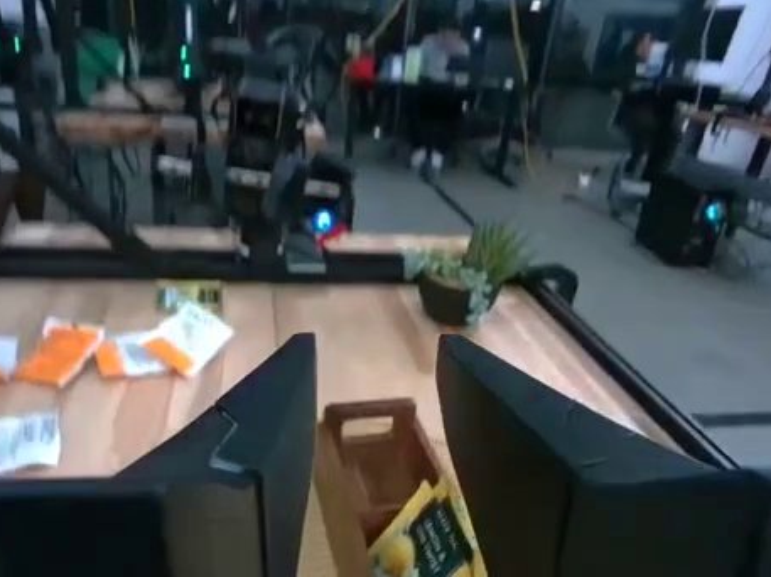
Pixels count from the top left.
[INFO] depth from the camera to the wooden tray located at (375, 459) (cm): 41.9
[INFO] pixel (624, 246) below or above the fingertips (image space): above
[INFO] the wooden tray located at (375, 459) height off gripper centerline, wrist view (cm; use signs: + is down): 22.7
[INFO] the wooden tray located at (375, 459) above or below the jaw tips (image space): below
